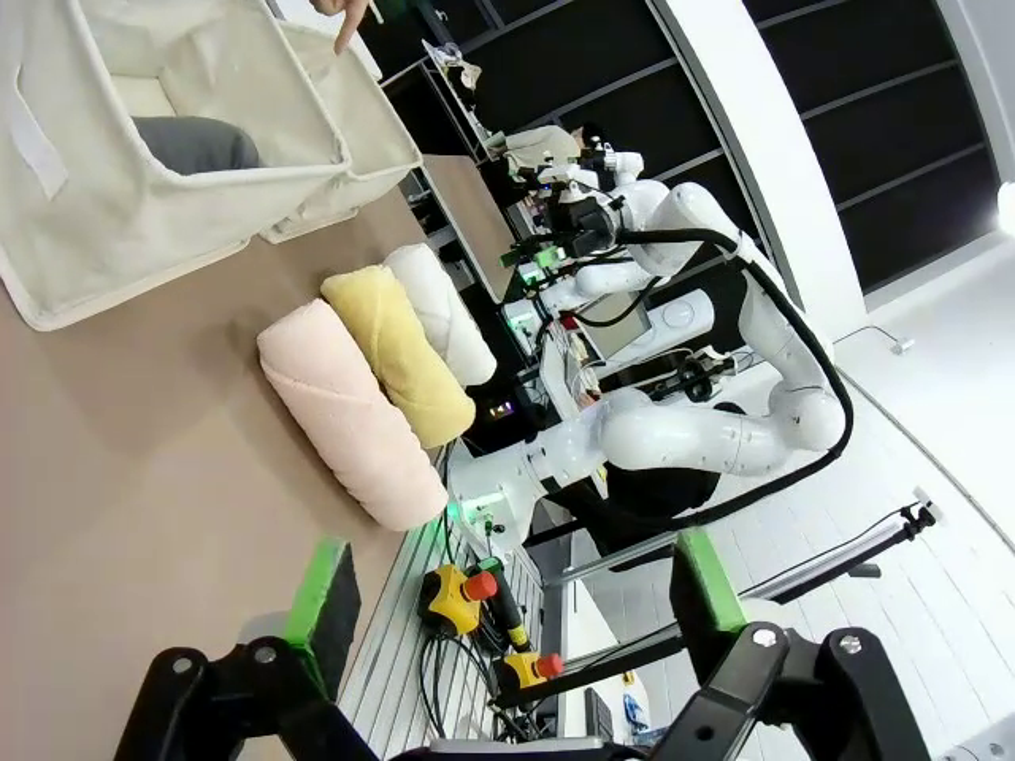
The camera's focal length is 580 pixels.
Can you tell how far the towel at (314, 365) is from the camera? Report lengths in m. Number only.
0.434
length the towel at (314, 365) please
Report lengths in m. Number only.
0.209
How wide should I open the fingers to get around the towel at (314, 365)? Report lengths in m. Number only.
0.071
